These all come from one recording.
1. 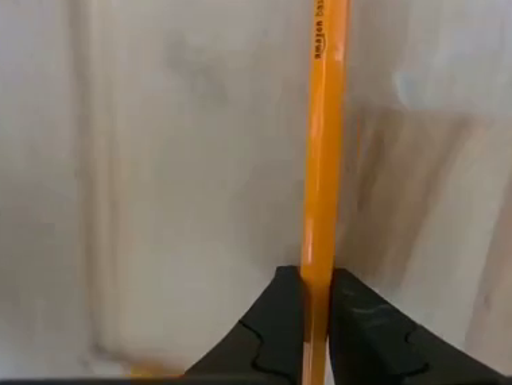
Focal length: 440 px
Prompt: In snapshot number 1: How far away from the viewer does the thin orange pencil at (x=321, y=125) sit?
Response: 9.0 cm

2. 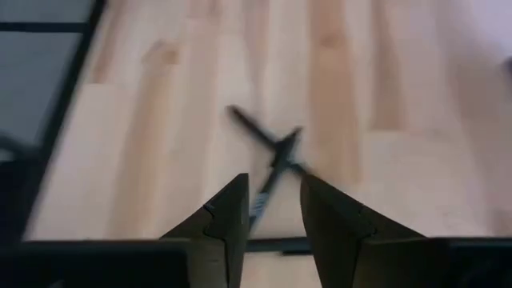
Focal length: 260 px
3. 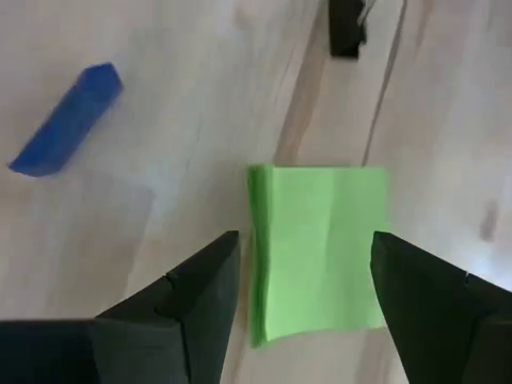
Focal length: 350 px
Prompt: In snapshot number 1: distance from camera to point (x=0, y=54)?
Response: 10.5 cm

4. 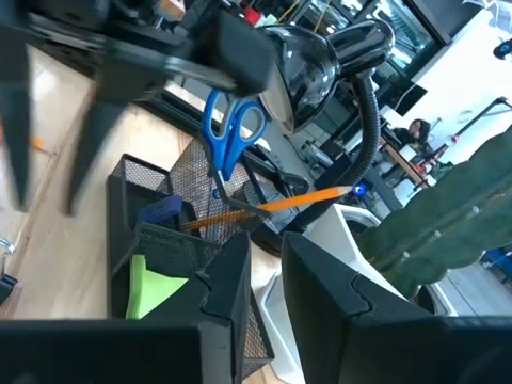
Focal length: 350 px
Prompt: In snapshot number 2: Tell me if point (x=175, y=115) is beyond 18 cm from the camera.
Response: yes

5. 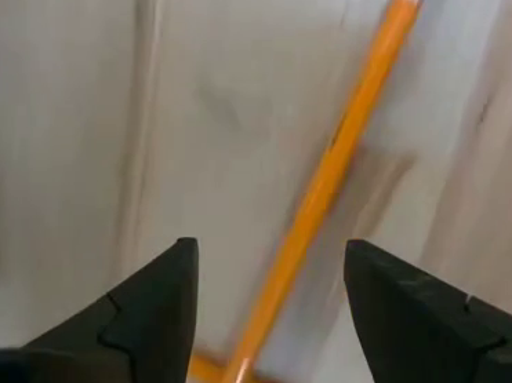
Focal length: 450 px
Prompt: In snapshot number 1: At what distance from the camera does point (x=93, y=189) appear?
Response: 11.1 cm

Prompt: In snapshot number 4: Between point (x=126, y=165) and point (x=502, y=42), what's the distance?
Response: 544.2 cm

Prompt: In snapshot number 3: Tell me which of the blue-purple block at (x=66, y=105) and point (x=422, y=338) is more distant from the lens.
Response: the blue-purple block at (x=66, y=105)

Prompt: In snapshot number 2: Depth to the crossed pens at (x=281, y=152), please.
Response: 21.5 cm

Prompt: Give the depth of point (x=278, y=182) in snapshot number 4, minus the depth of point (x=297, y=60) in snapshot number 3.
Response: 46.4 cm

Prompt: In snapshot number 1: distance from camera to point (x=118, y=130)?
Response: 10.6 cm

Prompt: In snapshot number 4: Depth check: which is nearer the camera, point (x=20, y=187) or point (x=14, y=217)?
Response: point (x=20, y=187)

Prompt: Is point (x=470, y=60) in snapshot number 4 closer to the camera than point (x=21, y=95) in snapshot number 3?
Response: no

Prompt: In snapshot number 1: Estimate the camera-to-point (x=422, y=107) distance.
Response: 9.6 cm

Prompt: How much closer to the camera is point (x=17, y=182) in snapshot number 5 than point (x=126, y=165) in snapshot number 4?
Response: 18.5 cm

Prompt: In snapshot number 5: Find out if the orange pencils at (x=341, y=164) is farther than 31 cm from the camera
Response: no

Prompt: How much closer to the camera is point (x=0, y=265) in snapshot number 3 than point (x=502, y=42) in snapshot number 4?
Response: 423.0 cm

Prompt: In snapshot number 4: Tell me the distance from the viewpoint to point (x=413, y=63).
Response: 473.8 cm

